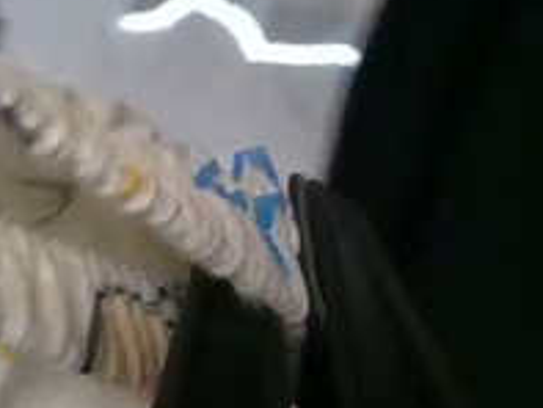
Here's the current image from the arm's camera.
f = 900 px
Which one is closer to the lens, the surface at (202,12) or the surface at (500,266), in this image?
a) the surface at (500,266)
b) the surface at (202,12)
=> a)
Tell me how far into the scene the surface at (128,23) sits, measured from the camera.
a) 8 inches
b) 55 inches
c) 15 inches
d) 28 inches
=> b)
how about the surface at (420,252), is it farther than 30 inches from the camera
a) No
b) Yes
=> a)
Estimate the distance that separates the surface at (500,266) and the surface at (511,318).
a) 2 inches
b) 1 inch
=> b)
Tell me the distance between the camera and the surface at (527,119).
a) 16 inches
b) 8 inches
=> a)
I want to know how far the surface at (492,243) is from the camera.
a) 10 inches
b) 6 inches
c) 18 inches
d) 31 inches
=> c)
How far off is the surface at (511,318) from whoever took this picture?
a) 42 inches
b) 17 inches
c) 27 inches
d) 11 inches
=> b)
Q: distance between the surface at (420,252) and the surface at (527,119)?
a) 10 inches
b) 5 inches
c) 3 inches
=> b)
